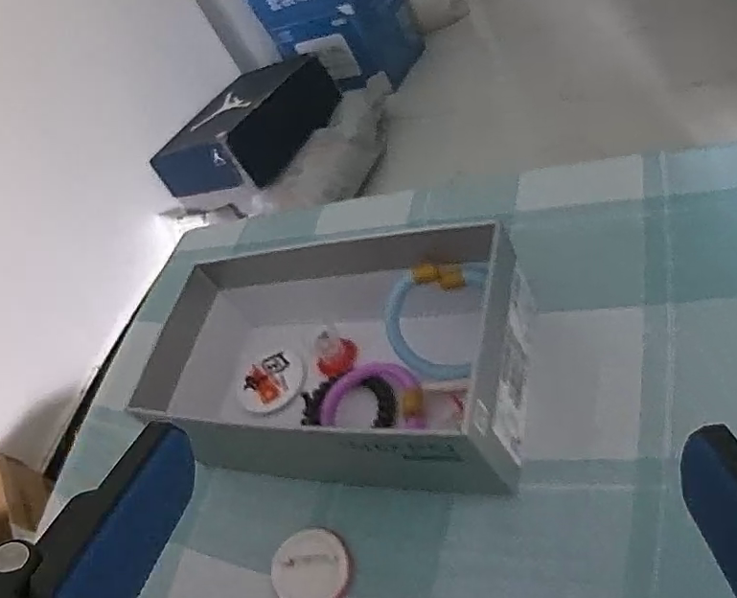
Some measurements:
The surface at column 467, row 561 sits 22.0 centimeters from the camera.
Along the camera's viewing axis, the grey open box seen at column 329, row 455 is 23.7 centimeters out.
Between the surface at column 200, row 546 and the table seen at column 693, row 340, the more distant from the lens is the surface at column 200, row 546.
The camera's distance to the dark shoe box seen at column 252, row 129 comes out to 105.8 centimeters.
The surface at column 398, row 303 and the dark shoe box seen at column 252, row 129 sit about 87.7 centimeters from each other.
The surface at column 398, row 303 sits 27.3 centimeters from the camera.
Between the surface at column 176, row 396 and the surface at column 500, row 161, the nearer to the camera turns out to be the surface at column 176, row 396.
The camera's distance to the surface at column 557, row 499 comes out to 21.8 centimeters.
